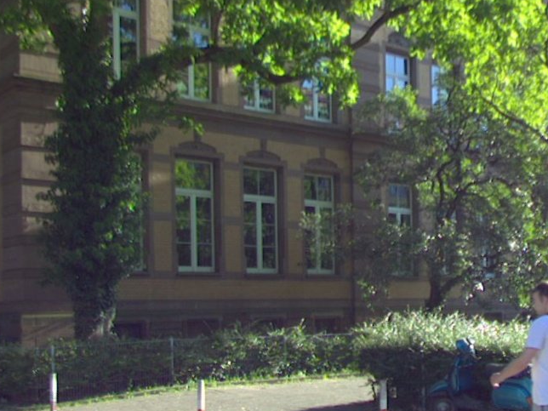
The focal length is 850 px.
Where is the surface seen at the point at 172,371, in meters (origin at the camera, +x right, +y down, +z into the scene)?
(-1.76, 2.79, 14.56)

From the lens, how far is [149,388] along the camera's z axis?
552 inches

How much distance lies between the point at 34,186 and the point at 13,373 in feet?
24.3

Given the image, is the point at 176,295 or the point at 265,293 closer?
the point at 176,295

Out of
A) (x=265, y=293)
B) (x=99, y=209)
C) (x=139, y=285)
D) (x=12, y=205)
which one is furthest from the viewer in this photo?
(x=265, y=293)

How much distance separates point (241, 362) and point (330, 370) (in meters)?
1.99

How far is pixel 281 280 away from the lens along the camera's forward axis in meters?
24.4

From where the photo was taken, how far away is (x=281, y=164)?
24819 millimetres

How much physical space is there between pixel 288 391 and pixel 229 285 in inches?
385

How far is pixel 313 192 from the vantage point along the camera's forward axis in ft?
84.9

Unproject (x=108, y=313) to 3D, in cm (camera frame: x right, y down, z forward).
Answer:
(-330, 210, 1689)

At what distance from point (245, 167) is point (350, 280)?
4615 millimetres

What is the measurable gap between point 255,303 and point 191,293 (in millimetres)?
2057

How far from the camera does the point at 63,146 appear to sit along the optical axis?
16.6 meters

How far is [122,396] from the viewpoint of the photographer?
44.7ft

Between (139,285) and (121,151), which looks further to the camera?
(139,285)

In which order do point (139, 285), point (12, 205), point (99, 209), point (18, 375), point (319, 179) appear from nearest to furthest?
1. point (18, 375)
2. point (99, 209)
3. point (12, 205)
4. point (139, 285)
5. point (319, 179)

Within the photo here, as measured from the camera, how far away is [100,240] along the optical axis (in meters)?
16.4

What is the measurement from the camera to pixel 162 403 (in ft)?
41.6

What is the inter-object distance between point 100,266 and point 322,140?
10.9 metres

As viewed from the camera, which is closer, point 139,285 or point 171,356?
point 171,356

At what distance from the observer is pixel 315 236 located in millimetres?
23434

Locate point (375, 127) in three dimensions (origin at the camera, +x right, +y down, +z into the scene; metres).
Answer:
(3.22, -2.39, 27.17)
